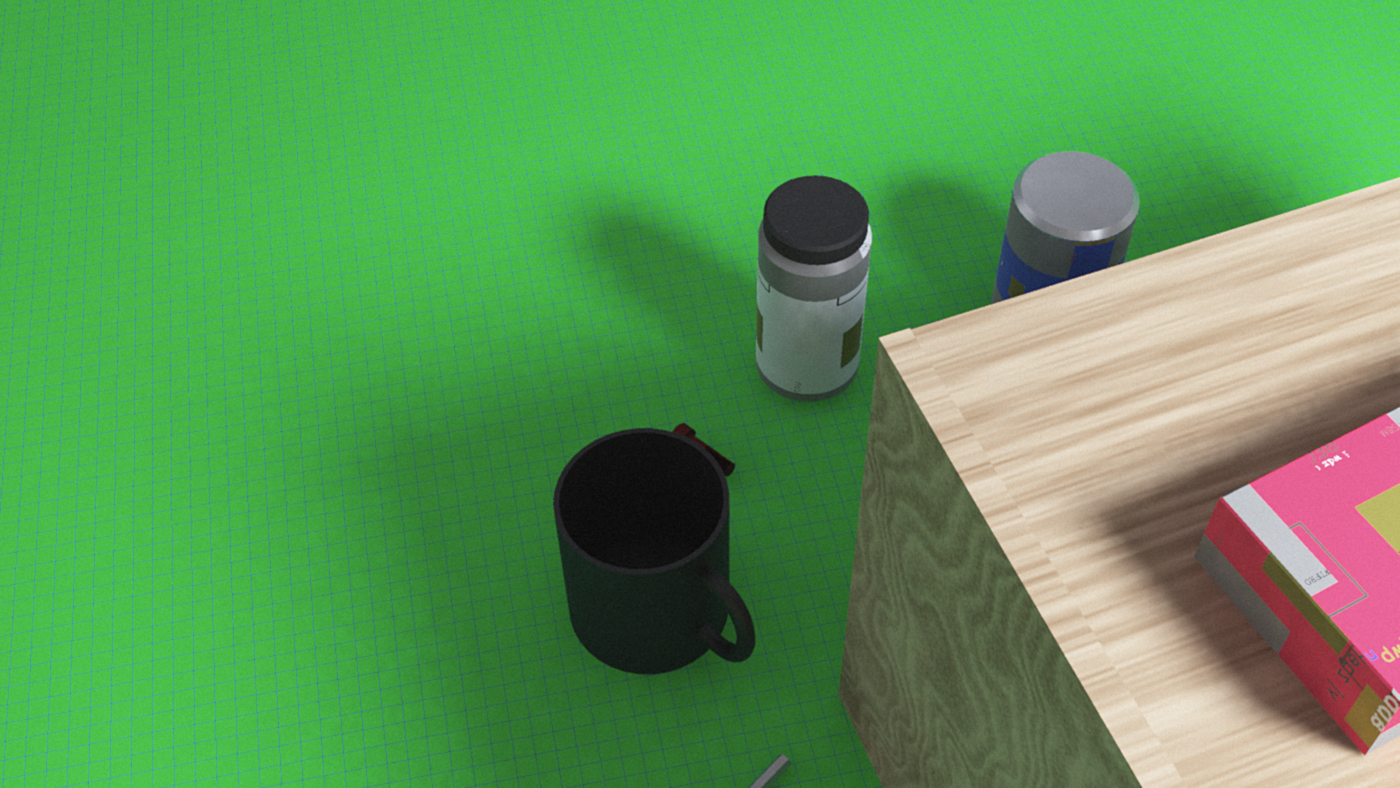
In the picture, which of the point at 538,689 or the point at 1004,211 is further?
the point at 1004,211

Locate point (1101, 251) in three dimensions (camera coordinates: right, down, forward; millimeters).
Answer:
(235, -83, 957)

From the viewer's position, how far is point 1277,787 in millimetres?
531

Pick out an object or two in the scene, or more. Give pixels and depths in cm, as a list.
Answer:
- mug [648,525]: 94.0 cm

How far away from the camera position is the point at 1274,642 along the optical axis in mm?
559

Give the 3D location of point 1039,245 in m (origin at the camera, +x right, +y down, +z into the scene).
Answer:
(0.200, -0.087, 0.962)

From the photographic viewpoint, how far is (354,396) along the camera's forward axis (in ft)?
3.34

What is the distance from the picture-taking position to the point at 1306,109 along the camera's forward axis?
116.5 cm

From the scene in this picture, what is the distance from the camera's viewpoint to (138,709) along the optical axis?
0.89m

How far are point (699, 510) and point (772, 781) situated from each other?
15.2 cm

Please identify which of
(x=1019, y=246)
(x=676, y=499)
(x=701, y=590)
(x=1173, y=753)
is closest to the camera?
(x=1173, y=753)

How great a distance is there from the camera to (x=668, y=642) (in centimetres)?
87.3

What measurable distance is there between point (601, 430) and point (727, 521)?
0.18 metres

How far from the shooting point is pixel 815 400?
1.00 m

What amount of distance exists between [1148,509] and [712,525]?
1.129ft

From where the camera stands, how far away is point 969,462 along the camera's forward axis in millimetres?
611

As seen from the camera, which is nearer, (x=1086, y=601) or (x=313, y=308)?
(x=1086, y=601)

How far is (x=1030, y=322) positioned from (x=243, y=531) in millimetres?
515
